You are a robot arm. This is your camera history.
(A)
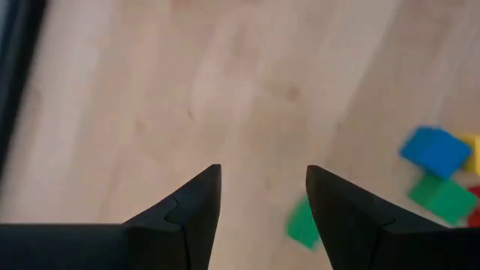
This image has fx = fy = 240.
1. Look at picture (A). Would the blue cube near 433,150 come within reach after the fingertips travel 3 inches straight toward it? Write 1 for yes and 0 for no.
0
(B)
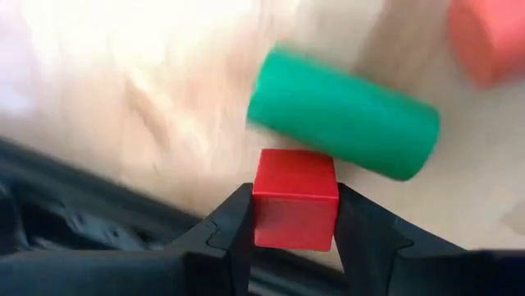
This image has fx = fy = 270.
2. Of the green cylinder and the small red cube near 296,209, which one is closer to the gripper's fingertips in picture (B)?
The small red cube.
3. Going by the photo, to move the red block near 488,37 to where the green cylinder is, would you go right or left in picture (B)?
Left.
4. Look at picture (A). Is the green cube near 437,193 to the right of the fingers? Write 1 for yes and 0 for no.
1
